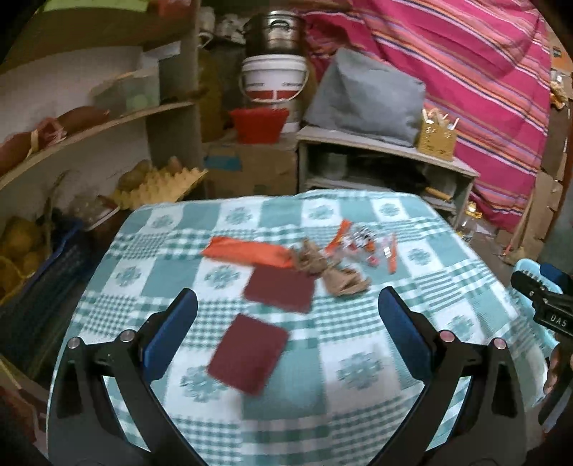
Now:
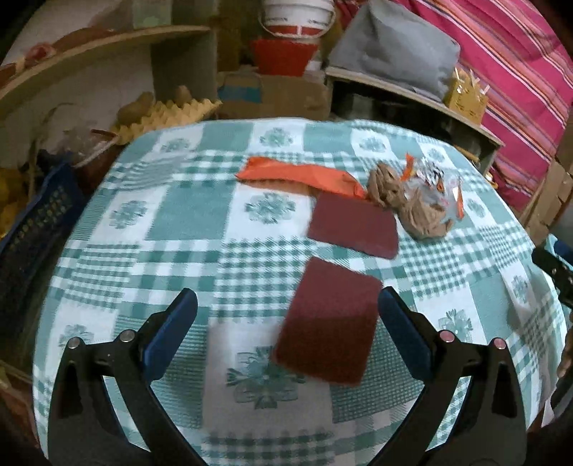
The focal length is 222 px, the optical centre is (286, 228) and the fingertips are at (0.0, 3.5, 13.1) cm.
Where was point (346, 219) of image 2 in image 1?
[272, 285]
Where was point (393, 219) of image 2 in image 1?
[312, 283]
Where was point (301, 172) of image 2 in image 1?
[246, 249]
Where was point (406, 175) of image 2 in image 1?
[335, 242]
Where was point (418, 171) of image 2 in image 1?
[345, 238]
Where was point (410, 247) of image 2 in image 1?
[326, 304]
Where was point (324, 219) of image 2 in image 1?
[256, 286]
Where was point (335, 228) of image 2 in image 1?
[263, 292]
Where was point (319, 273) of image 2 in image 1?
[242, 323]
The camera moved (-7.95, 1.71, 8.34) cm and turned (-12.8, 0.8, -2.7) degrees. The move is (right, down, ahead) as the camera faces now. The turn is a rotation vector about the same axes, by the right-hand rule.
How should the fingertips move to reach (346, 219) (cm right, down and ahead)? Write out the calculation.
Match in image 1: (272, 285)
Lens distortion: small
With the camera's turn undone = (272, 285) rotated by (12.8, -0.8, 2.7) degrees = (268, 233)
Disparity in x = 268 - 346 = -78 px
Pixels from centre = 268 - 286 = -18 px
Depth = (focal length × move right - pixels from centre × move ahead) / disparity = (222 × (-7.95) - (-18) × 8.34) / (-78) = (-1764.9 - (-150.12)) / (-78) = -1614.78 / (-78) = 20.7 cm
Right of the camera = (x - centre x) × depth / focal length = (346 - 286) × 20.7 / 222 = 5.6 cm
Down from the camera = (y - centre y) × depth / focal length = (219 - 228) × 20.7 / 222 = -0.8 cm
From the fingertips = (right, down, depth) - fingertips = (5.6, -0.8, 20.7) - (0.0, 3.5, 13.1) = (5.6, -4.3, 7.6) cm
Between the fingers? no
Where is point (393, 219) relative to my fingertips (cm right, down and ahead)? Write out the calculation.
Match in image 1: (312, 283)
Lens distortion: too large to triangulate
Depth by eye ≈ 20.5 cm
Right of the camera ≈ 10.7 cm
Down from the camera ≈ -0.8 cm
From the fingertips = (right, down, depth) - fingertips = (10.7, -0.8, 20.5) - (0.0, 3.5, 13.1) = (10.7, -4.3, 7.4) cm
Between the fingers? no
